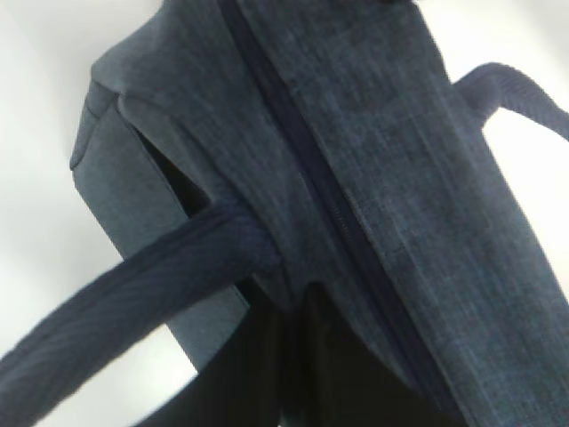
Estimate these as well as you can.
[request] Which lies at a shorter distance from the camera: point (568, 283) or point (495, 339)?
[reply] Point (495, 339).
[request] Looking at this photo, what's the depth of point (77, 37) (inches)?
[reply] The depth is 10.2 inches.
[request] Point (476, 28) is how far from point (77, 96) (inches)?
[reply] ~11.9 inches
[request] What depth does the camera see point (32, 85) at (inches)?
[reply] The depth is 9.9 inches.
